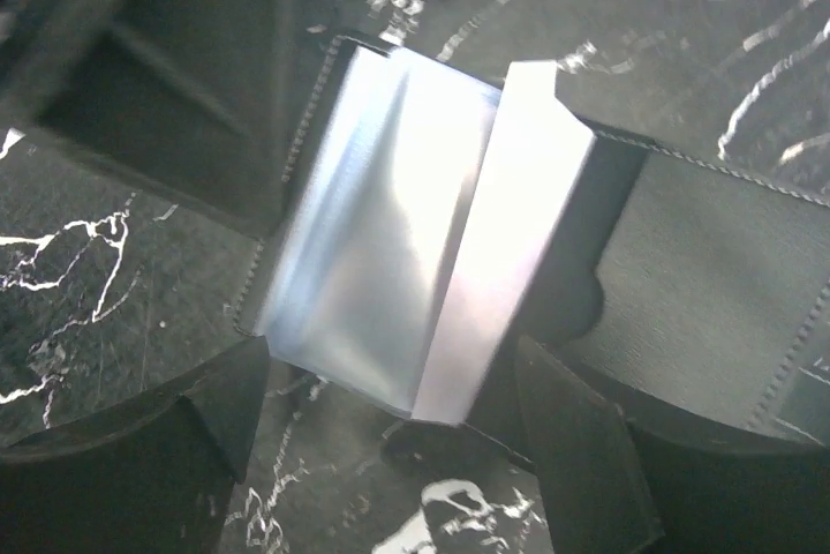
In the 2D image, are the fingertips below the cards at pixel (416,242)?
Yes
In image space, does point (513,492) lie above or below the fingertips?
Below
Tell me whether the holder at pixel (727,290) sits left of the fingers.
No
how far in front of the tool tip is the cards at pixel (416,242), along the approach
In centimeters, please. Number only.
2.1
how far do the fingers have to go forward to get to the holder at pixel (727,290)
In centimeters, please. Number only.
1.0
